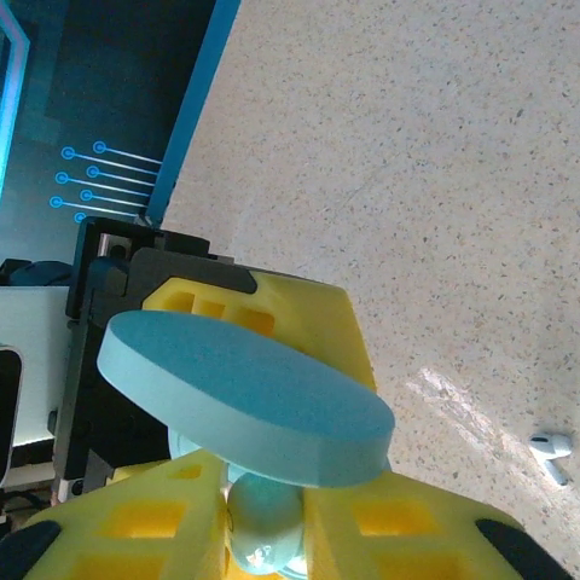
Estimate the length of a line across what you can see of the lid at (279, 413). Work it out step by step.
Real size ≈ 5.4 cm
Edge pixels: (103, 338), (385, 458)
Apparent size = √((385 - 103)² + (458 - 338)²) = 306 px
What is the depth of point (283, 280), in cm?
11.5
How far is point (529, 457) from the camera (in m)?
0.302
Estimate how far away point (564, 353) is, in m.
0.290
